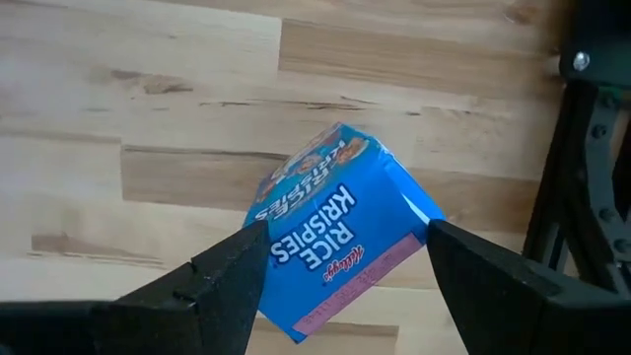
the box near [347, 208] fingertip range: 10 mm
